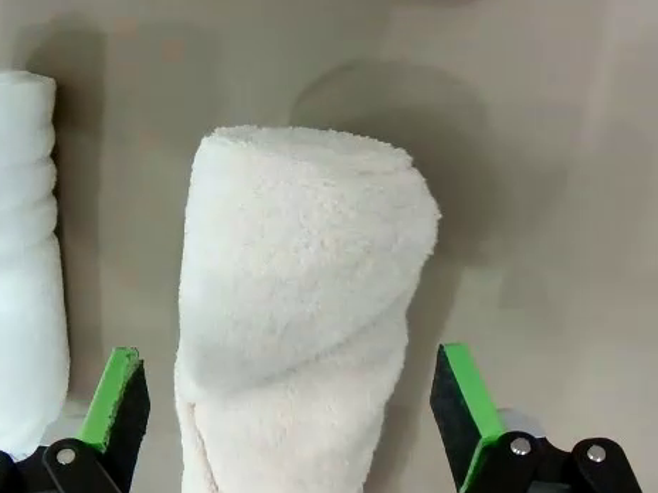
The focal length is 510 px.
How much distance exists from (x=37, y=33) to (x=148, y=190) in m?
0.115

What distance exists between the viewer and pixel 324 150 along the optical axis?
0.427 ft

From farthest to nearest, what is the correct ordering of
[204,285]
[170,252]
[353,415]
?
[170,252] → [353,415] → [204,285]

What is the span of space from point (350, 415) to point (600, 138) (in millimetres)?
122

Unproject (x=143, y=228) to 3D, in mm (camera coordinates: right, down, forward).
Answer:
(-86, -8, 231)

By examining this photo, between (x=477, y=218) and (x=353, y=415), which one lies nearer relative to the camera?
(x=353, y=415)

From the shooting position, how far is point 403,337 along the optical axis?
0.158 m

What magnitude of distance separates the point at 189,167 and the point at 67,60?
95 millimetres

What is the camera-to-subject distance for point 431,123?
175 mm

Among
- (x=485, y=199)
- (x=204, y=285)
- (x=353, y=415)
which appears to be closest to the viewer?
(x=204, y=285)

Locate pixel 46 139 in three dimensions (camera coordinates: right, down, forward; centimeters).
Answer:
(-13.6, -5.1, 22.0)

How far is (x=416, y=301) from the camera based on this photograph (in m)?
0.192

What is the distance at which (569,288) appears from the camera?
0.563 ft

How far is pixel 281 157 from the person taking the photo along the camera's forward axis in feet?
0.400

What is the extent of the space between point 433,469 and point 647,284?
11.8 centimetres

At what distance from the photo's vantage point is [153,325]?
0.796ft

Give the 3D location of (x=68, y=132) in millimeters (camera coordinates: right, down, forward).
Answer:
(-132, -58, 234)

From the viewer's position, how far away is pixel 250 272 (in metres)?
0.125

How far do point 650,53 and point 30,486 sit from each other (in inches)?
8.29

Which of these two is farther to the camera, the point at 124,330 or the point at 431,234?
the point at 124,330

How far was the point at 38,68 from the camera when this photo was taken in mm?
233

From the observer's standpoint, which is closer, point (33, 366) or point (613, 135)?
point (613, 135)

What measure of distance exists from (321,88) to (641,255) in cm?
13.2
